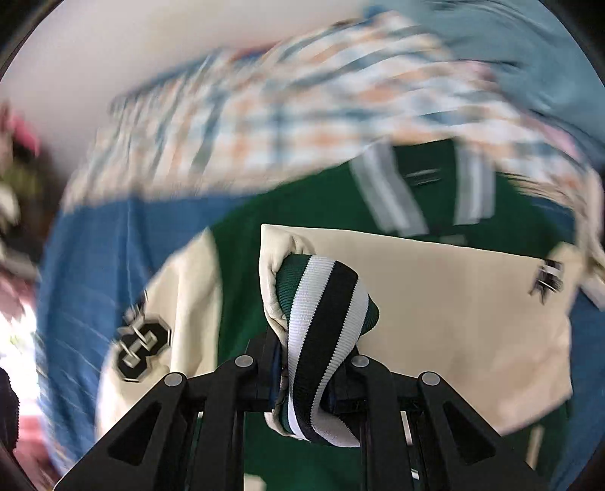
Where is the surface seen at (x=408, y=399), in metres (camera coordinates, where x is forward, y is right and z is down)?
(0.061, 0.037, 0.047)

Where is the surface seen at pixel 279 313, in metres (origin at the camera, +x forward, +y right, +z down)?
(0.093, -0.007, 0.022)

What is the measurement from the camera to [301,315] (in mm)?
79

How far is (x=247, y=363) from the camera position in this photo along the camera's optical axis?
0.242ft

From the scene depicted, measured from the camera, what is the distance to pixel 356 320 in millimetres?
81

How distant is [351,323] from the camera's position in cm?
7.9

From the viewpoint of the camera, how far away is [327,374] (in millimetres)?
72

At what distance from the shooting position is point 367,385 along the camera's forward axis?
63mm

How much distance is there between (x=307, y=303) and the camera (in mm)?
80

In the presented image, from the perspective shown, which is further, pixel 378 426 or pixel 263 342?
pixel 263 342

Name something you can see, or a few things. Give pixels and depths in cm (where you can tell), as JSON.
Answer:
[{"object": "striped cuff", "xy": [321, 332], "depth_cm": 7.5}, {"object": "checked fabric", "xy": [287, 113]}]

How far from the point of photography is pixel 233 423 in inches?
1.93

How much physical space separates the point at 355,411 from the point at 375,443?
0.083 feet

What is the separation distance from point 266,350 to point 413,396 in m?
0.06

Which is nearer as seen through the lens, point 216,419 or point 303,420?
point 216,419

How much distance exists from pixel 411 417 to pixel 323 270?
0.07m

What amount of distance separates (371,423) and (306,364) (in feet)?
0.10
